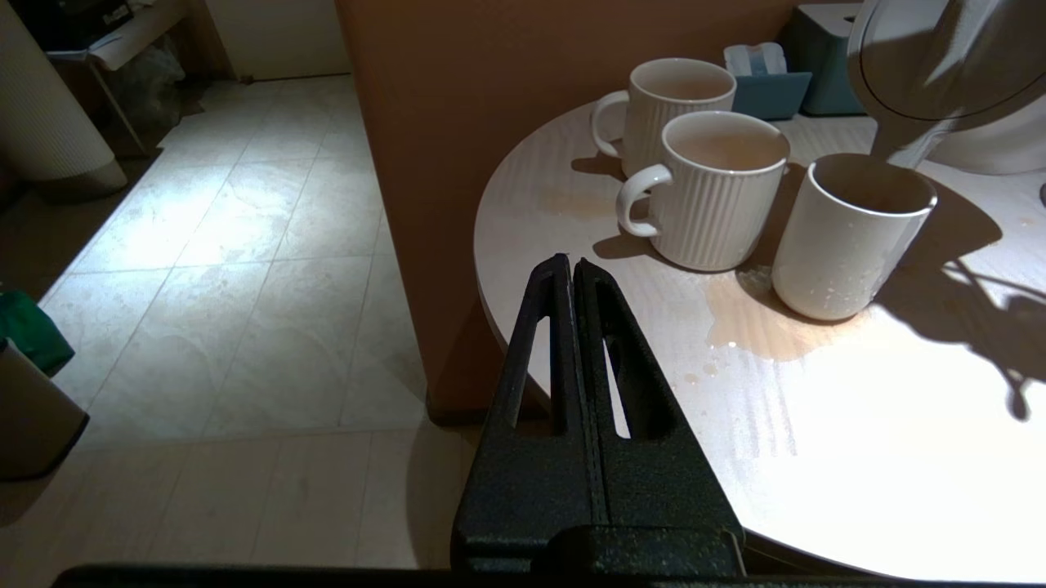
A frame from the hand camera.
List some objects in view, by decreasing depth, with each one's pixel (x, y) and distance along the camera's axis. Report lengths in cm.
- clear plastic bag: [146, 92]; 202.1 cm
- white cylinder: [46, 137]; 163.1 cm
- teal tissue box: [773, 96]; 59.8 cm
- teal tissue box: [814, 40]; 59.3 cm
- white ribbed mug: [659, 91]; 51.9 cm
- white ribbed mug: [715, 183]; 37.6 cm
- white smooth cup: [853, 217]; 32.8 cm

